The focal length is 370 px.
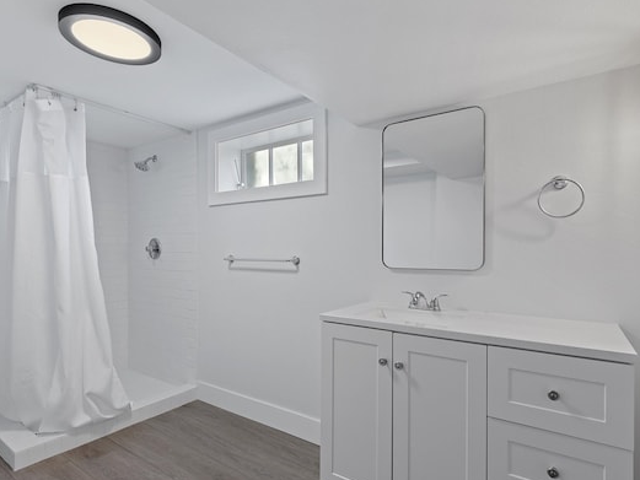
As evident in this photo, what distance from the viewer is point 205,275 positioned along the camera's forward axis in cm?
313

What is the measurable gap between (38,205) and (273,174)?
1538mm

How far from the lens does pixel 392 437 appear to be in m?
1.56

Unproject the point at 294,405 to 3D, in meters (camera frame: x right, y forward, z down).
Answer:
(-0.17, 2.53, 1.14)

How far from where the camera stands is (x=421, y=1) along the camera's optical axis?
1145mm

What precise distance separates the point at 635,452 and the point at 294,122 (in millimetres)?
2491

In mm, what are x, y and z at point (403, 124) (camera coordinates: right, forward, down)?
(473, 2094, -649)

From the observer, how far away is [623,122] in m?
1.53

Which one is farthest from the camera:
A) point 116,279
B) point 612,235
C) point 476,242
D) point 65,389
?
point 116,279

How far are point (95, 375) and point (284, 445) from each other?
52.4 inches

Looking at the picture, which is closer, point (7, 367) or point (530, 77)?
point (530, 77)

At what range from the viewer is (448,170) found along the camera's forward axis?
6.35 ft

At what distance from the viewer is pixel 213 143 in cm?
310

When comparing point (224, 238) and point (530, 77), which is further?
point (224, 238)

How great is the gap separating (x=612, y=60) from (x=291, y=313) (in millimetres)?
2134

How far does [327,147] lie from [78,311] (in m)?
1.92

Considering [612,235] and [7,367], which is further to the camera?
[7,367]

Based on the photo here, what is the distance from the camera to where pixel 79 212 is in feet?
8.17

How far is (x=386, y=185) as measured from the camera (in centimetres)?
215

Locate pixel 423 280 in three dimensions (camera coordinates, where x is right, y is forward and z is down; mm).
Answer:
(569, 2023, 223)

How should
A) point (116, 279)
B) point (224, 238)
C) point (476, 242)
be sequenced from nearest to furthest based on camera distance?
point (476, 242)
point (224, 238)
point (116, 279)

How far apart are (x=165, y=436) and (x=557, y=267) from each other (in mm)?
2549

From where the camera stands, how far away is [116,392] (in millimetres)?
2552
